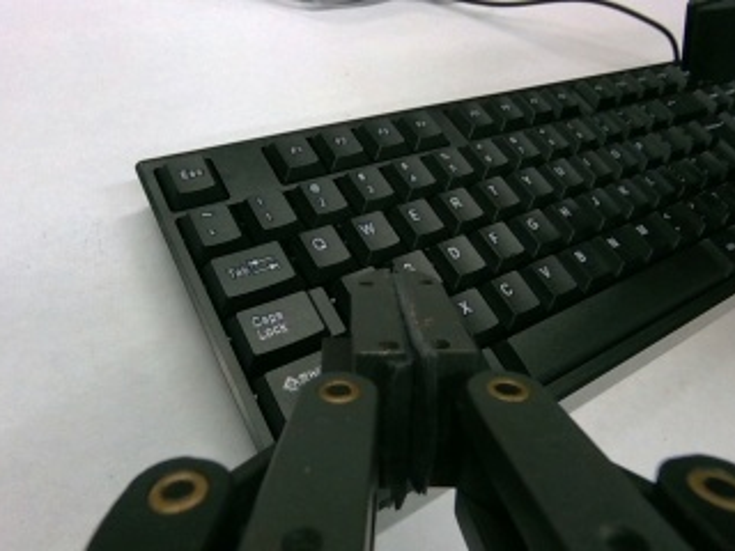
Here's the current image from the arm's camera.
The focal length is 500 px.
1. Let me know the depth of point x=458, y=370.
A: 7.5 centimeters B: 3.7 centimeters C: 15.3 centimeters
A
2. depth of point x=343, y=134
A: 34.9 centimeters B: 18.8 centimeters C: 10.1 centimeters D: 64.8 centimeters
B
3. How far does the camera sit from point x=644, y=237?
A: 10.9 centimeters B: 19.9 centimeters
B
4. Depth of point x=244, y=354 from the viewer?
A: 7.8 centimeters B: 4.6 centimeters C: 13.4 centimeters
C
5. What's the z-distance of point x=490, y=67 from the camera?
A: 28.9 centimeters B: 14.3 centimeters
A
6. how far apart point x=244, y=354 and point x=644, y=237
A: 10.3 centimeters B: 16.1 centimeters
B
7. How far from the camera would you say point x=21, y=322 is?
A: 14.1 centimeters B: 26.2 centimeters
A
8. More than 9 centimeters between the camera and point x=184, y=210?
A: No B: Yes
B
